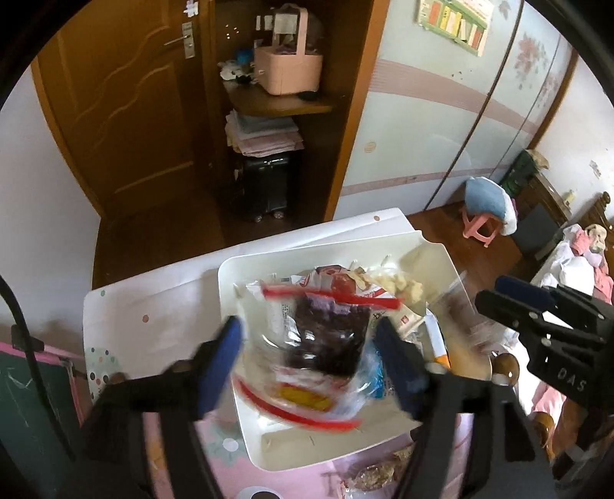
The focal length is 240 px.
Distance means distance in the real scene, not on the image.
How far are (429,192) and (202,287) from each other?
134.3 centimetres

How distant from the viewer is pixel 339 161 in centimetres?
74.4

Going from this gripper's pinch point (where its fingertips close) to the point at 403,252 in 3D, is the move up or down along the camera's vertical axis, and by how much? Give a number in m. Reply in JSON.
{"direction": "up", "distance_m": 0.048}

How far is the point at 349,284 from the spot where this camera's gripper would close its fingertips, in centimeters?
14.4

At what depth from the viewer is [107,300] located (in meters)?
0.300

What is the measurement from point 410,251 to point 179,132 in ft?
3.952

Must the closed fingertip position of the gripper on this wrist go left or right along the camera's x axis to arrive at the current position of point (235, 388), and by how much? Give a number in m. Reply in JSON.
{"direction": "left", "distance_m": 0.068}

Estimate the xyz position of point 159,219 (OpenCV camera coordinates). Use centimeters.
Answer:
(-84.1, -23.7, 116.9)

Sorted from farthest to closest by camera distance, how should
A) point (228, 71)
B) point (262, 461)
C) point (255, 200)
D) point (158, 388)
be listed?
point (255, 200), point (228, 71), point (262, 461), point (158, 388)

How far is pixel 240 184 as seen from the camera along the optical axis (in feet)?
3.517

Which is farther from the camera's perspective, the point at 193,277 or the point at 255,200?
the point at 255,200

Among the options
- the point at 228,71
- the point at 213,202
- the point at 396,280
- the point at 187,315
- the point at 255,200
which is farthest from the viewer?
the point at 213,202

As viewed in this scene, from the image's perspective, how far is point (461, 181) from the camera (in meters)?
1.270

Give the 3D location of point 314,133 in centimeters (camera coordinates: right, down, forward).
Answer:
(3.5, -47.9, 80.0)

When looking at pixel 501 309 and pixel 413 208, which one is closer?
pixel 501 309

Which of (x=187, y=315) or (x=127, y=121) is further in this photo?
(x=127, y=121)

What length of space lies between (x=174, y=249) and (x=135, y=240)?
286 millimetres

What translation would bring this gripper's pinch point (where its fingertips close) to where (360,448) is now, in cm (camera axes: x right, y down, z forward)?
(5.6, 15.3, 4.7)

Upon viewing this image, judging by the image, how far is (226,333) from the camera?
0.099 m

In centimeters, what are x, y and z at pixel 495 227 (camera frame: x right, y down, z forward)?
(132.1, -23.4, 124.1)

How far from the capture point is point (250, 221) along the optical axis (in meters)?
1.224

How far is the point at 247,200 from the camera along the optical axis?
3.609 feet

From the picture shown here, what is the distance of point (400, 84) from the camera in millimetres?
544

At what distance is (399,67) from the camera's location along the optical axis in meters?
0.488

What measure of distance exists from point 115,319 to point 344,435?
386 millimetres

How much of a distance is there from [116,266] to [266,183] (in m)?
0.934

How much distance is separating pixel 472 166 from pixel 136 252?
6.807 ft
